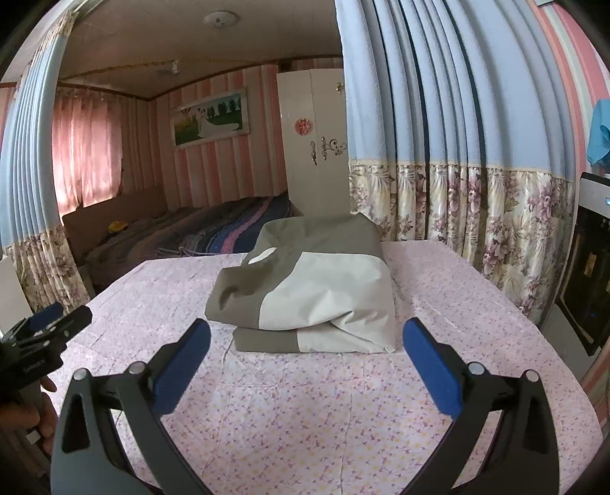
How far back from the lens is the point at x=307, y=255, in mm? 415
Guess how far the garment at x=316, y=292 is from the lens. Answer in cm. 29.7
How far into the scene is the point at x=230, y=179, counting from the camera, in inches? 128.1
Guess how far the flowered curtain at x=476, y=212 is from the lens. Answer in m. 0.585
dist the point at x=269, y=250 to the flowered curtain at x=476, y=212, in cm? 63.1
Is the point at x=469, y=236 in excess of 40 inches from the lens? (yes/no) No
